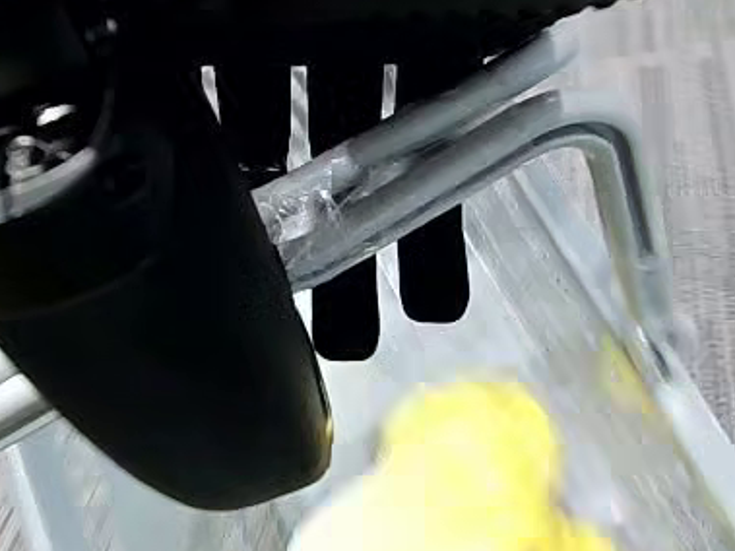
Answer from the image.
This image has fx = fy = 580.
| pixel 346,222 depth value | 0.096 meters |
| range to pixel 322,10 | 0.059 meters |
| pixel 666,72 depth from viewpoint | 0.928 meters |
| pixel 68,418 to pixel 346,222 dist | 0.050 meters |
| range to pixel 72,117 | 0.056 meters |
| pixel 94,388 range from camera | 0.067 meters |
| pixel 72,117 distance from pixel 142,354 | 0.027 meters |
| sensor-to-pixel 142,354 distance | 0.065 meters |
